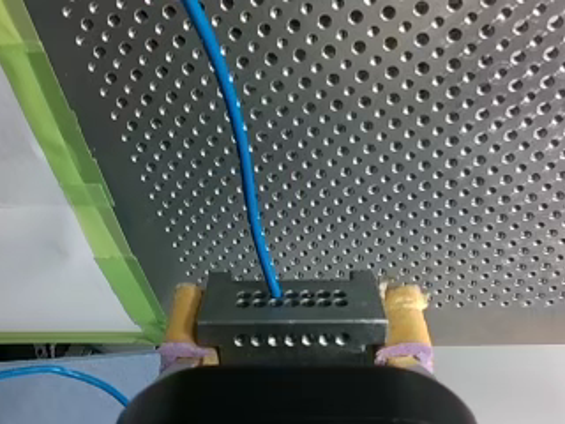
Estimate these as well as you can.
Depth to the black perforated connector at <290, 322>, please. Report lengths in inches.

The black perforated connector at <290, 322> sits about 4.3 in away.

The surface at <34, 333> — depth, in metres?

0.652 m from the camera.

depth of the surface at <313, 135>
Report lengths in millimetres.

It's 406 mm away.

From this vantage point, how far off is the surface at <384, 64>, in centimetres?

It's about 36.0 cm away.

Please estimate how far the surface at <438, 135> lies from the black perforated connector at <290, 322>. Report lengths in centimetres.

~31.4 cm

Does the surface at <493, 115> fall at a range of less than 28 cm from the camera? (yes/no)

no

